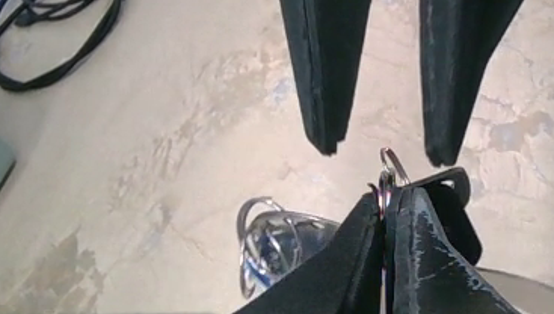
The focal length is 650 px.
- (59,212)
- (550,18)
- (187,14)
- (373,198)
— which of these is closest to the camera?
(373,198)

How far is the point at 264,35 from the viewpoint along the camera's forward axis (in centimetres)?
61.8

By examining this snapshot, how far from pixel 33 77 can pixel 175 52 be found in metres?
0.17

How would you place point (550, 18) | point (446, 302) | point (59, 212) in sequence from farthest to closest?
point (59, 212) → point (550, 18) → point (446, 302)

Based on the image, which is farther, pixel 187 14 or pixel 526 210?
pixel 187 14

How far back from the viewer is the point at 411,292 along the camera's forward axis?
0.09 meters

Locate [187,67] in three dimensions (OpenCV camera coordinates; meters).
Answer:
(-0.080, -0.086, 0.642)

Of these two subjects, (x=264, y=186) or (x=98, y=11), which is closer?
(x=264, y=186)

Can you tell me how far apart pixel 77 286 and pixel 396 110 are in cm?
27.6

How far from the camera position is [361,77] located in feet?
1.76

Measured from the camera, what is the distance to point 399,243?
0.372 ft

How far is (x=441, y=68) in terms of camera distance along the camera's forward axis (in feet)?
0.42

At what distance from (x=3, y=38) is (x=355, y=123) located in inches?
18.86

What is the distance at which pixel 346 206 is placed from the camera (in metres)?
0.47

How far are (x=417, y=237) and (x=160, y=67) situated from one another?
22.56 inches

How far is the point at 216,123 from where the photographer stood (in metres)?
0.58

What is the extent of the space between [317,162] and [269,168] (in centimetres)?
4.1

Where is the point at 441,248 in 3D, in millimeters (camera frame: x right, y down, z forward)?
(27, 15, 104)

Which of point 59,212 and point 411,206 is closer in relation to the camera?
point 411,206

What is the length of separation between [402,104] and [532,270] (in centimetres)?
17.1

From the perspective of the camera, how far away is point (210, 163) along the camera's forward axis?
55.8cm

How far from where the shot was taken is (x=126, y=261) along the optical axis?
0.54 m

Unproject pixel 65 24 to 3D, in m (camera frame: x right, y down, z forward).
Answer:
(-0.226, -0.147, 0.772)
